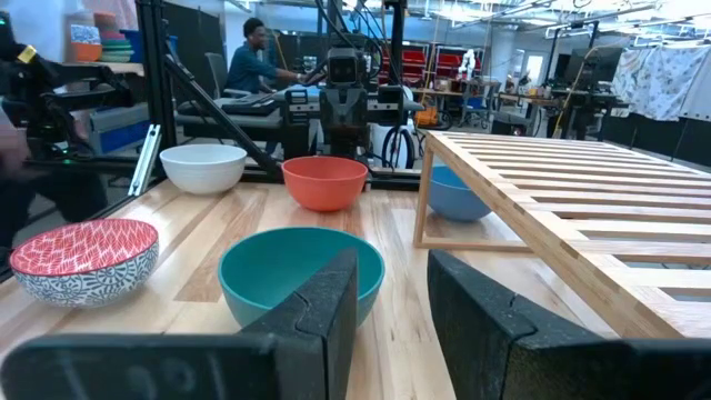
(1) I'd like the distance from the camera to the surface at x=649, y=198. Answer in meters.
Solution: 0.260 m
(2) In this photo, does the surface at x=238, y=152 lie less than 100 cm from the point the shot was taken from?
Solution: yes
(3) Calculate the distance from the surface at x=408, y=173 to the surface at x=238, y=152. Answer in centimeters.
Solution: 37.7 cm
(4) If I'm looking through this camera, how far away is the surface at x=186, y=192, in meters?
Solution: 0.663 m
